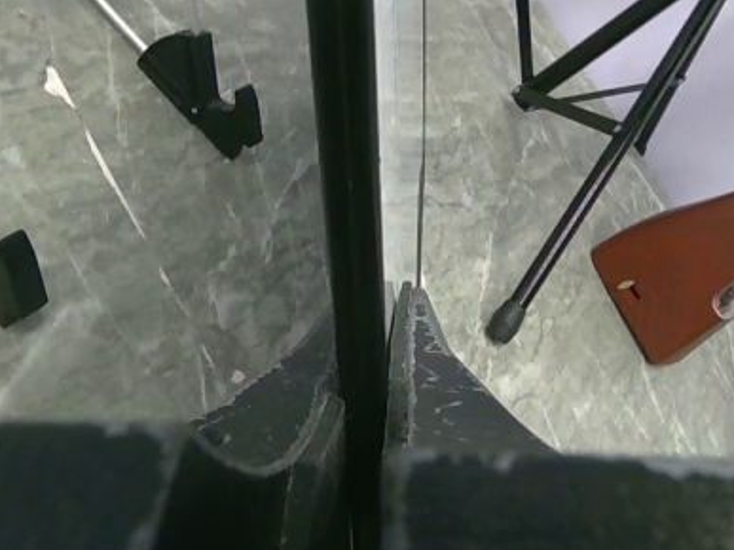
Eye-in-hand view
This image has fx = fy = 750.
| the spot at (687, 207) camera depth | 55.5 centimeters |
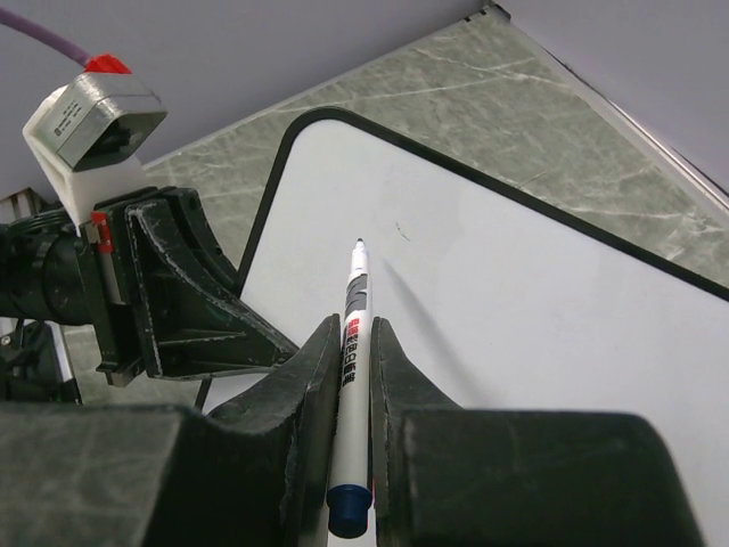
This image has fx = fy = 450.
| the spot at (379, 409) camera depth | 7.9 centimeters |
